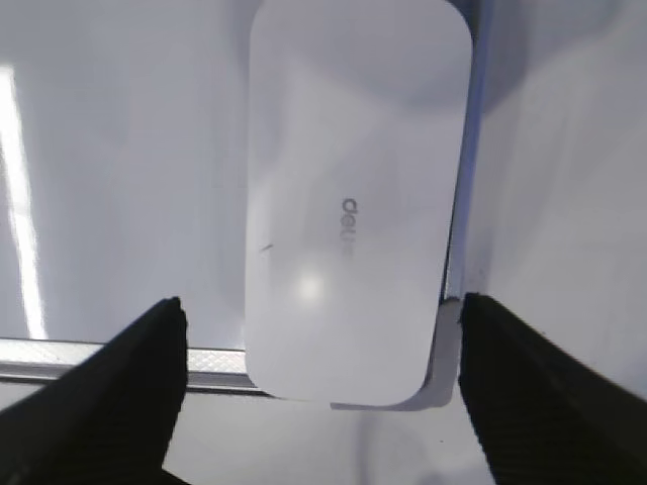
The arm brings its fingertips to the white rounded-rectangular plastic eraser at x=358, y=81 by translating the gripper 1.2 cm right, 5.2 cm up and 4.5 cm forward.
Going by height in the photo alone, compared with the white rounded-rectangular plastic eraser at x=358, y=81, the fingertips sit lower.
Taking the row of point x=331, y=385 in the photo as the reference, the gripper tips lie above it.
